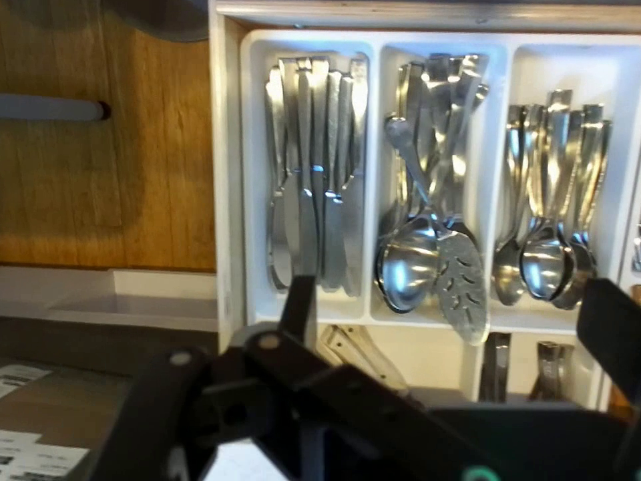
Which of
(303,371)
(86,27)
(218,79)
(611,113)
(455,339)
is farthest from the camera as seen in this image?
(86,27)

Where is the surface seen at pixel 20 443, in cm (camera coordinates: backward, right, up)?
(-64.0, -37.3, -25.3)

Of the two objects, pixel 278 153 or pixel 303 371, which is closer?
pixel 303 371

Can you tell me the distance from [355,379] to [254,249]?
0.407 m

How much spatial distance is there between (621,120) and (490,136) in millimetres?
122

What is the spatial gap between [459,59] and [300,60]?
0.493 ft

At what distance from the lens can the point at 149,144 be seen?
1297mm

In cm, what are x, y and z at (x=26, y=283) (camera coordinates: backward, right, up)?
(-118.2, -67.5, -10.0)

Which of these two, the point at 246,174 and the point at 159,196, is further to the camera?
the point at 159,196

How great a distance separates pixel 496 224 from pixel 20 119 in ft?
4.037

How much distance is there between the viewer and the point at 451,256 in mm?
482

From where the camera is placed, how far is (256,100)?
0.465m

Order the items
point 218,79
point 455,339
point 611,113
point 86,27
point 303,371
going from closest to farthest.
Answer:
point 303,371
point 218,79
point 611,113
point 455,339
point 86,27

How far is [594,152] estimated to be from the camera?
456 mm

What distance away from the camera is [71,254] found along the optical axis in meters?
1.403

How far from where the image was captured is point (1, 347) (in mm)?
872

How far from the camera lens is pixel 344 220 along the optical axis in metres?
0.502

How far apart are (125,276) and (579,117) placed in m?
1.157

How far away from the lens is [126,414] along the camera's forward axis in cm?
9.3

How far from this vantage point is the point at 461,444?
73mm

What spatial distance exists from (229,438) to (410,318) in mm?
393

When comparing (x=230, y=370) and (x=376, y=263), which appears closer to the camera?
(x=230, y=370)

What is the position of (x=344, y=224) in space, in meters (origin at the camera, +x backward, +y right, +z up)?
(-0.503, 0.026, 0.016)
